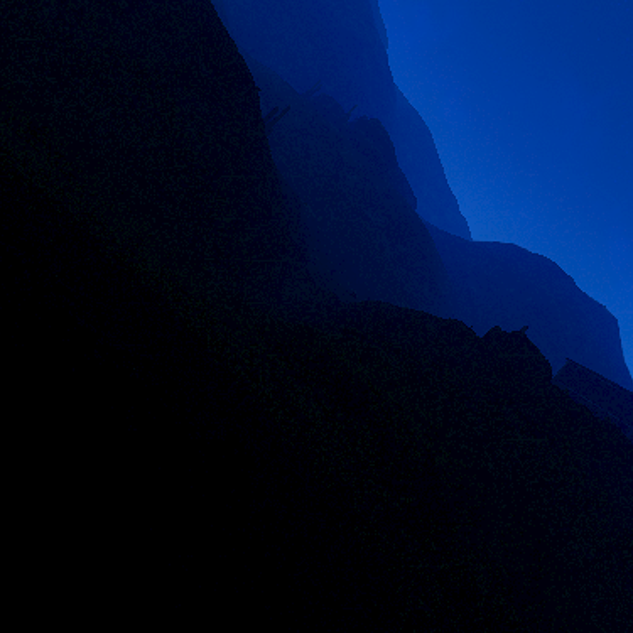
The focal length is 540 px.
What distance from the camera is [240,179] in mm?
29060

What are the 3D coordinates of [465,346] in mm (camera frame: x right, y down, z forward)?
(8068, 1570, 28552)

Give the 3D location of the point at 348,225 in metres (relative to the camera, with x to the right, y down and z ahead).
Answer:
(3.67, -9.94, 57.45)

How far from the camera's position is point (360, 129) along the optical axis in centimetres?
6980

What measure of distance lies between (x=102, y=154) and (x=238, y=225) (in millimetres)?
7917

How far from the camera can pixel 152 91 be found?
24.4 meters

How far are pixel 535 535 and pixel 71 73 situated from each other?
2538 cm

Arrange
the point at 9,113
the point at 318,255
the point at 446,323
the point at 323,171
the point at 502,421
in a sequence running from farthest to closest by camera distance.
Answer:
the point at 323,171, the point at 318,255, the point at 446,323, the point at 502,421, the point at 9,113

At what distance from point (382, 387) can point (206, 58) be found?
61.8 ft

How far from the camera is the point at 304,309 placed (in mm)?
33358

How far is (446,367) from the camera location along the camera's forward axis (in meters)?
25.9

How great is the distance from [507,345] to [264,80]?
154 feet

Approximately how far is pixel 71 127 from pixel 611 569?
87.5 ft

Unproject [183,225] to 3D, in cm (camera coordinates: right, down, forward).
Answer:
(-582, -418, 2479)

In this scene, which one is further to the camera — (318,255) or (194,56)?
(318,255)

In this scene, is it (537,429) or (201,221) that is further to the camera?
(201,221)

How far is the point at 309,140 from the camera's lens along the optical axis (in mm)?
60405

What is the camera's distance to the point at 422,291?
62.3 meters

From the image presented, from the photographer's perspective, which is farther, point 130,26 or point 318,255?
point 318,255

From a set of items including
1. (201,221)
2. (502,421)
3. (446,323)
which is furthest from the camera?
(446,323)

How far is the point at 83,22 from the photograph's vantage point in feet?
74.8

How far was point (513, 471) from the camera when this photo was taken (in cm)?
2131

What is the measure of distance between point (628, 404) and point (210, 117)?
35623mm
